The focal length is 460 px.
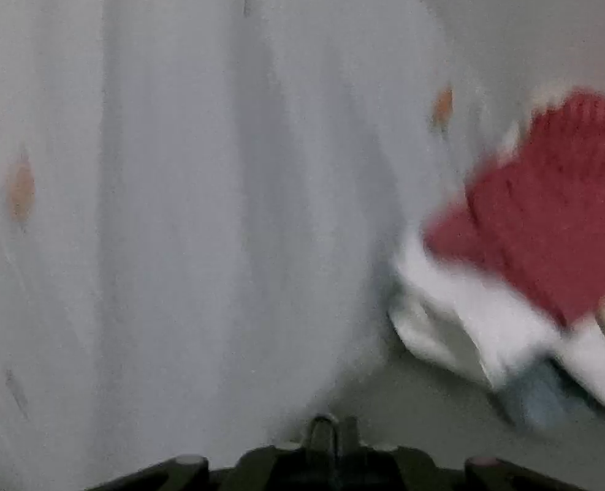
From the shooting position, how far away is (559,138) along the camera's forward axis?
389mm

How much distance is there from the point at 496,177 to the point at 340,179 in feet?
0.553

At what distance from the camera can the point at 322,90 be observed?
0.483 metres

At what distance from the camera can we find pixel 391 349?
22.14 inches

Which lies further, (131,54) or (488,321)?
(131,54)

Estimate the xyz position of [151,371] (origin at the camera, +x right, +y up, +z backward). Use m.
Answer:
(-0.153, -0.123, -0.429)

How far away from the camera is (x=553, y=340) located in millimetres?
294

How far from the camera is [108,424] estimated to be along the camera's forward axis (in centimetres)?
41.5

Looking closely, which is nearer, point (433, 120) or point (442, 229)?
point (442, 229)

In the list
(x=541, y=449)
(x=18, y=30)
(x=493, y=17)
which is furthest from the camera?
(x=493, y=17)

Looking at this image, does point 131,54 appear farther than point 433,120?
No

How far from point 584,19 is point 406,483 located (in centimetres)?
51.3

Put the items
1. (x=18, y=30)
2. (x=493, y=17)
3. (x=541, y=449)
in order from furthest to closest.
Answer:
(x=493, y=17) > (x=18, y=30) > (x=541, y=449)

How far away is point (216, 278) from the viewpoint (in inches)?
17.62

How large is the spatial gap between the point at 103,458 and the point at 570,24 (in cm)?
69.4

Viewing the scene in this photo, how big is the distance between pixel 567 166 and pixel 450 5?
290mm

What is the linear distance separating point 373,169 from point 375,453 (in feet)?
1.459

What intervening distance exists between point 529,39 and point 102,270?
0.539 m

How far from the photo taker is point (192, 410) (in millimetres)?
443

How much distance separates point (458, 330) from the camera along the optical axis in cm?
35.4

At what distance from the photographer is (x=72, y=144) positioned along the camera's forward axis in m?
0.400

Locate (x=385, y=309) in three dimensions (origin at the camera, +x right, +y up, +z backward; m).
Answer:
(0.099, -0.075, -0.532)

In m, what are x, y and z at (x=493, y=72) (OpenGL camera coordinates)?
(0.247, 0.241, -0.546)
